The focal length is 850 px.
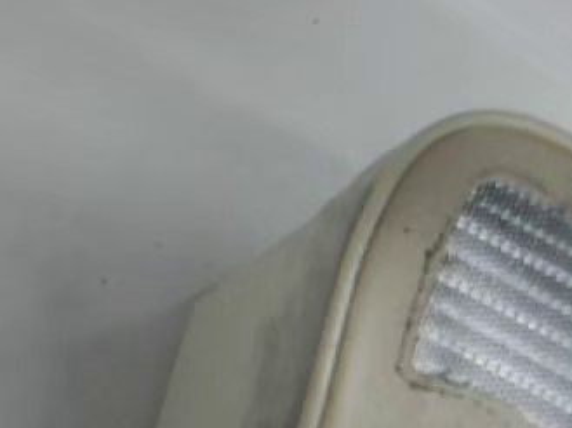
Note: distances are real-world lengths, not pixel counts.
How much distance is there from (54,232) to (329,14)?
0.474 ft

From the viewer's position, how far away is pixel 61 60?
33.0 cm

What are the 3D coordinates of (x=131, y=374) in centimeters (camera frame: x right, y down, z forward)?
(-5.6, 5.8, 30.4)

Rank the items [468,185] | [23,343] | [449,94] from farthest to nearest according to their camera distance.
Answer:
[449,94]
[23,343]
[468,185]

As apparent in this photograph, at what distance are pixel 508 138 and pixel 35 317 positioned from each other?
0.19 m

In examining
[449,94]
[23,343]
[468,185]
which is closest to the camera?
[468,185]

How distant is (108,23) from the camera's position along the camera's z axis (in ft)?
1.11

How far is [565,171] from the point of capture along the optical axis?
0.19m

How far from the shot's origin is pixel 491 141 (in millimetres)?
186

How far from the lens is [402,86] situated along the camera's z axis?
0.36 meters

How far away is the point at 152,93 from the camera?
33.5cm

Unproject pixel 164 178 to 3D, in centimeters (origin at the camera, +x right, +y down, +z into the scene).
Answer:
(-4.7, -1.4, 32.7)

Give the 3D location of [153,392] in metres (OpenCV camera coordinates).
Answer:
(-0.048, 0.065, 0.304)

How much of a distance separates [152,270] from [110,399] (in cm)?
5.0

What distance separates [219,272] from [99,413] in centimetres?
6.9

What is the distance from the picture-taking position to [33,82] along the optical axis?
1.068 feet

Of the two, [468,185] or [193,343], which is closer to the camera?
[468,185]

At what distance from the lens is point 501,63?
374 millimetres

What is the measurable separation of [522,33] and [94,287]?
209 mm

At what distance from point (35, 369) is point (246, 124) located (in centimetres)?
12.5

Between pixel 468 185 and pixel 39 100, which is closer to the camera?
pixel 468 185

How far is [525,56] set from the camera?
1.237ft

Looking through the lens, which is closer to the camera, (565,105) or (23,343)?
(23,343)
